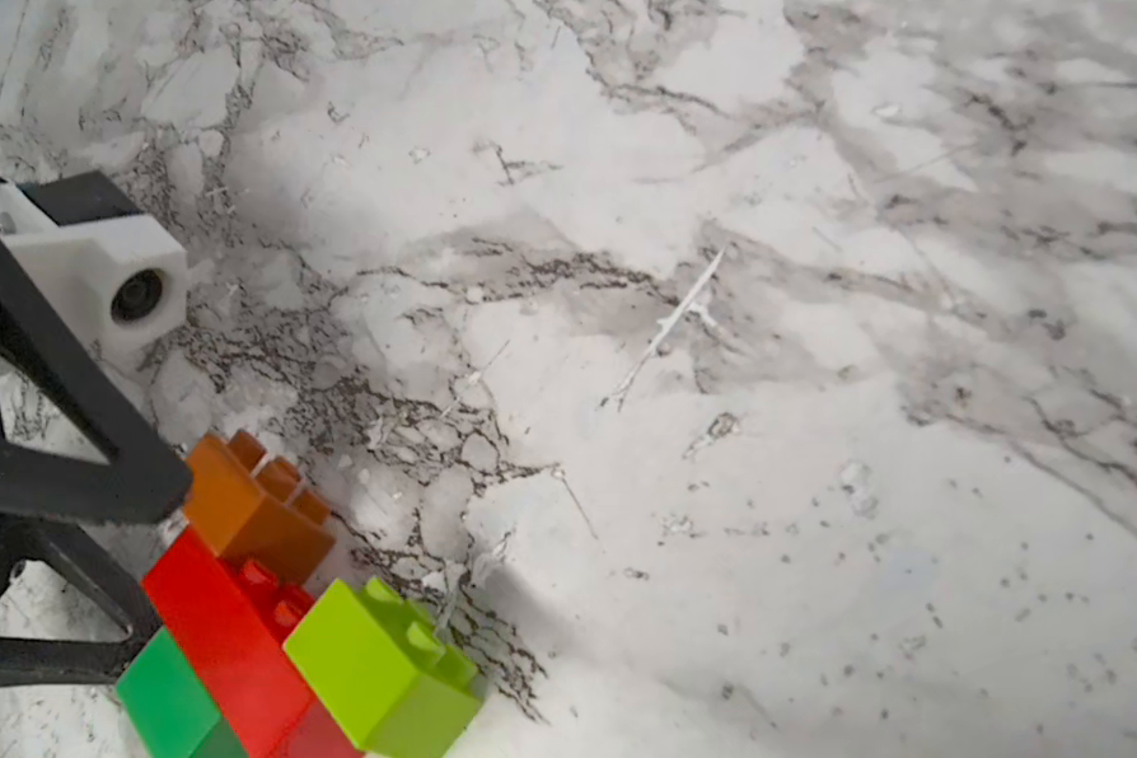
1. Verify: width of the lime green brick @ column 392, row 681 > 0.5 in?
yes
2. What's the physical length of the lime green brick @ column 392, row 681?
42 mm
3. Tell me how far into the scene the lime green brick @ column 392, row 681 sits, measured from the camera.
171 mm
